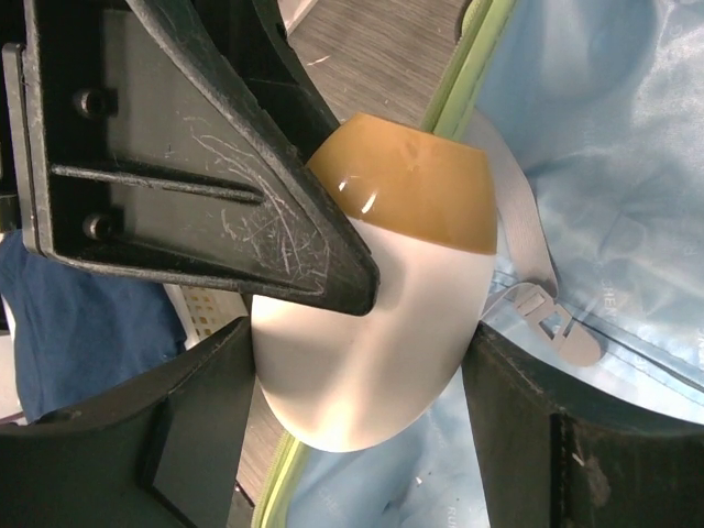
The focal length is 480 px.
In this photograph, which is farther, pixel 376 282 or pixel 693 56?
pixel 693 56

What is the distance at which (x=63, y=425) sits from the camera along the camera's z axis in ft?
0.215

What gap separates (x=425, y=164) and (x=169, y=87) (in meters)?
0.060

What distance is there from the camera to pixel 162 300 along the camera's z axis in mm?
341

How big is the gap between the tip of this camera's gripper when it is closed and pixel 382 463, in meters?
0.214

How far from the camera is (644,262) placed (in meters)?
0.251

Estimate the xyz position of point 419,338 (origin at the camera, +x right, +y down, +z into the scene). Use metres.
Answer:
(0.017, 0.019, 0.121)

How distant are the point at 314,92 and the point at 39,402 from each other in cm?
40.8

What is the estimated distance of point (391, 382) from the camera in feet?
0.413

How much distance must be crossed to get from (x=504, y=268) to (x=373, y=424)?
19.8 cm

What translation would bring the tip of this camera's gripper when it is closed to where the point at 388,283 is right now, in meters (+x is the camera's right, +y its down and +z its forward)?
(0.007, -0.015, -0.034)

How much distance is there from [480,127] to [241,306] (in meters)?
0.289

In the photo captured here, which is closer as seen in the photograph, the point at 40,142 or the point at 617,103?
the point at 40,142

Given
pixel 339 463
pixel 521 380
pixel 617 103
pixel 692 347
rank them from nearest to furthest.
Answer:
pixel 521 380, pixel 692 347, pixel 617 103, pixel 339 463

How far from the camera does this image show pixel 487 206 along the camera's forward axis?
0.120m

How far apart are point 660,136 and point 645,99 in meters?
0.024

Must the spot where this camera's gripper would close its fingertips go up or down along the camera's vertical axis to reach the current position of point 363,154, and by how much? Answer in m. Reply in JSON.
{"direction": "up", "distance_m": 0.046}

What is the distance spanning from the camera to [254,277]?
4.49 inches

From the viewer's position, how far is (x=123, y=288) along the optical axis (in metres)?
0.368

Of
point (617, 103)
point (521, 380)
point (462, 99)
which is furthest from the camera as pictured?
point (617, 103)

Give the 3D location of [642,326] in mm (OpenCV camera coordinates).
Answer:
(165, 35, 262)

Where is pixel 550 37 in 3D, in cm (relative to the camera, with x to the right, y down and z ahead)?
(9.9, -11.3, 23.4)

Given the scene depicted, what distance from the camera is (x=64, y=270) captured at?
1.308 ft

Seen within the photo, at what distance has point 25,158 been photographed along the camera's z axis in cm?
11.1

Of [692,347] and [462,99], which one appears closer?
[462,99]

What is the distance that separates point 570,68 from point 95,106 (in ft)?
0.774

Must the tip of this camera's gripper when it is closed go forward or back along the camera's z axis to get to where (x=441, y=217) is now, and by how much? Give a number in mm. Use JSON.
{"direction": "back", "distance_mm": 37}
